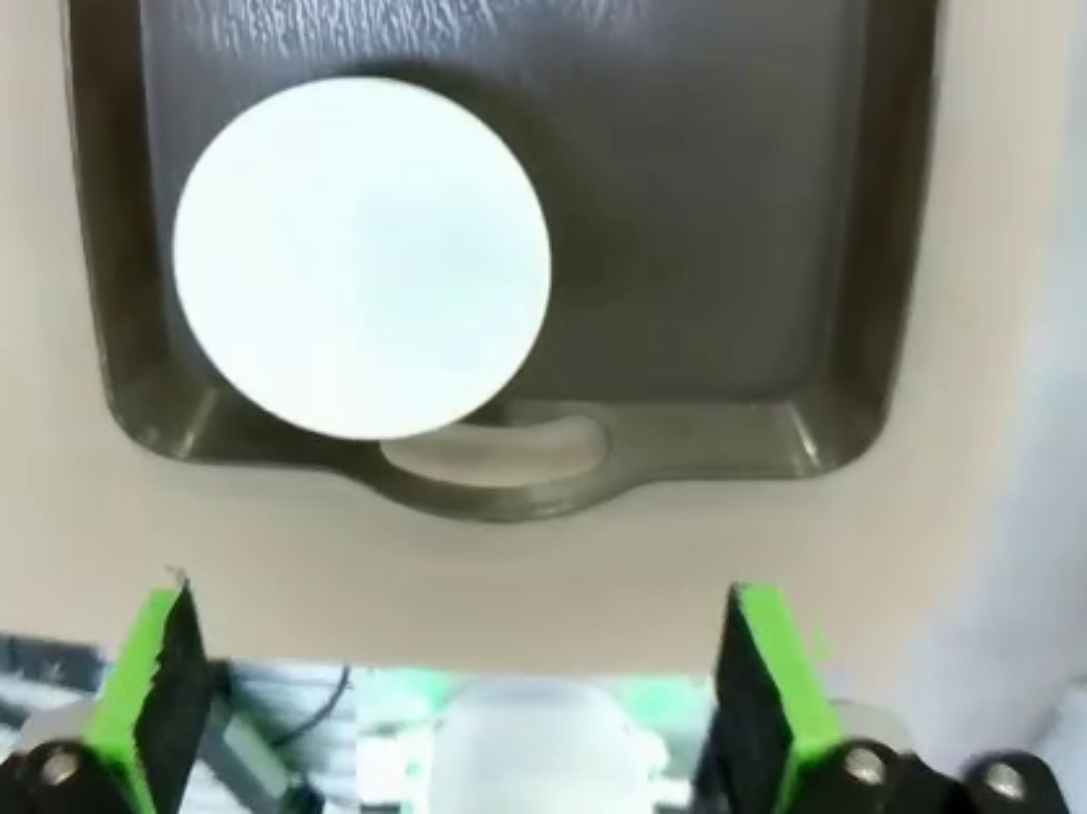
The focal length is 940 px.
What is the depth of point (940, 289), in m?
0.329
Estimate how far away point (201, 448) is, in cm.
34.5
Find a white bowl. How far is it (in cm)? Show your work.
Location: (362, 237)
Edge pixels: (175, 258), (550, 258)
Size in pixels = 550 - 175 = 375 px
Actual size ≈ 11.3 cm
Distance = focal length × actual size / size in pixels = 940 × 11.3 / 375 = 28.3 cm
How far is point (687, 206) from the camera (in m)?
0.321
